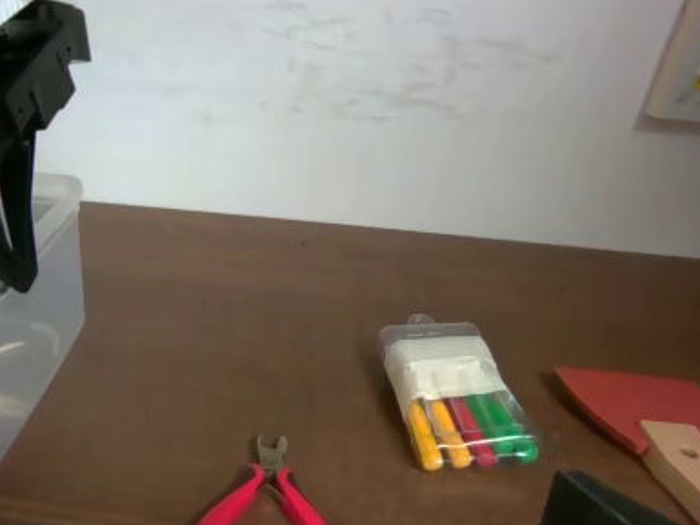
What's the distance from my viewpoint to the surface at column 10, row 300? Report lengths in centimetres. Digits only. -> 25.2
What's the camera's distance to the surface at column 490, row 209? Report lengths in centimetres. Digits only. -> 65.8
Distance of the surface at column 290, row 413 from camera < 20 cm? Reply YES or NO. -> NO
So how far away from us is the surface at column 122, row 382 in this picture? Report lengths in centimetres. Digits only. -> 35.8
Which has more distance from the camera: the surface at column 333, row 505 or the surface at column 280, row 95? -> surface at column 280, row 95
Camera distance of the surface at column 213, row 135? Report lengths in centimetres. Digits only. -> 58.9
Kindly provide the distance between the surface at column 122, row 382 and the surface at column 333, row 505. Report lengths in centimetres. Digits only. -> 15.5
